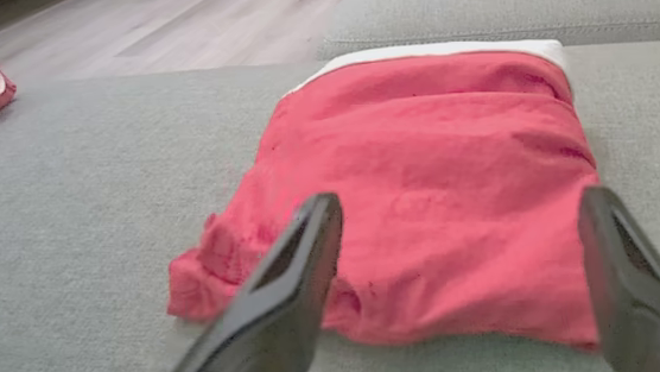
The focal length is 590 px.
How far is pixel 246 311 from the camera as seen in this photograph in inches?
3.39

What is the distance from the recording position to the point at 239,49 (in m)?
1.779

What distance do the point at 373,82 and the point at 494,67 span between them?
0.191 ft

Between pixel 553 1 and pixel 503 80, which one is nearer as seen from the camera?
pixel 503 80

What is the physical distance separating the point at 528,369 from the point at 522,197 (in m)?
0.062

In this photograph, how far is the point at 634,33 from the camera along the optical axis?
543 mm

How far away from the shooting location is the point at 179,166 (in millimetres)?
356

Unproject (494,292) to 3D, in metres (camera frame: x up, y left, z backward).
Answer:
(-0.034, -0.051, -0.180)

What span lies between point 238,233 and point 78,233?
11.9 cm

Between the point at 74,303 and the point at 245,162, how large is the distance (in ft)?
0.357

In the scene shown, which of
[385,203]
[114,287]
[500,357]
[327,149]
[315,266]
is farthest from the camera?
[114,287]

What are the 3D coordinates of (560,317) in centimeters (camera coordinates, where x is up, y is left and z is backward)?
(-4.2, -7.2, -17.6)

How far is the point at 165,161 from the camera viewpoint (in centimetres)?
36.8

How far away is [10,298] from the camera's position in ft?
0.967

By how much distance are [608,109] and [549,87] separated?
7.6 centimetres

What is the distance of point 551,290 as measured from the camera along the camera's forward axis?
17.8 cm

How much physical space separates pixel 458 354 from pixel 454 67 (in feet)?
0.442

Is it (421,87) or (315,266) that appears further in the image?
(421,87)

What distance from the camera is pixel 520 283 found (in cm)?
18.1

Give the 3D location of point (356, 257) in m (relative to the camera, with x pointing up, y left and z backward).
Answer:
(-0.024, -0.009, -0.198)

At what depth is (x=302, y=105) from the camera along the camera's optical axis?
29.5cm

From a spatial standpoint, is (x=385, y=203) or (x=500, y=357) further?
(x=385, y=203)

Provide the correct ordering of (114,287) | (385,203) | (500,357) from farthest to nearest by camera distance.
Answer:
(114,287), (385,203), (500,357)
